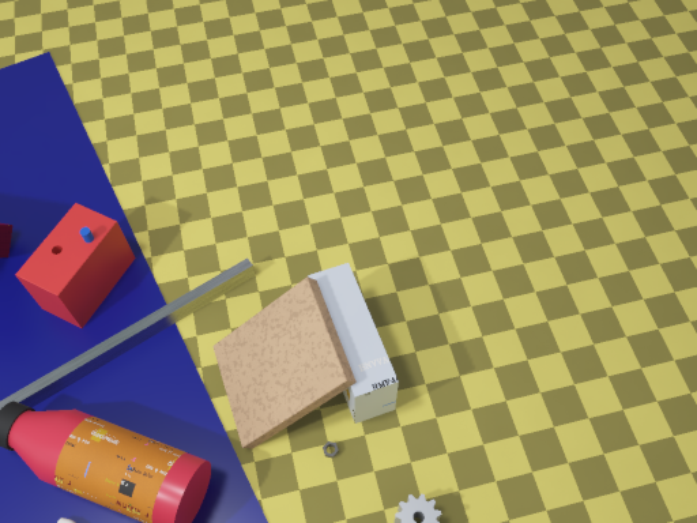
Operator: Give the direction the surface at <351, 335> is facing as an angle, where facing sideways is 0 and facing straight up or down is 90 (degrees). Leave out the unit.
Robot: 90
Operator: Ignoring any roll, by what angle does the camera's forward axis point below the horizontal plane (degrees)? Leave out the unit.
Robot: 59
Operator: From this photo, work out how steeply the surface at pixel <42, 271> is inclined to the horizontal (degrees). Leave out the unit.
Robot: 0
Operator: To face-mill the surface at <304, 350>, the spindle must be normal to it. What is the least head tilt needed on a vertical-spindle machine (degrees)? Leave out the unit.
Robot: 36
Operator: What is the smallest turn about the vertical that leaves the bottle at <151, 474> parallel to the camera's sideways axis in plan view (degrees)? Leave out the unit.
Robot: 21
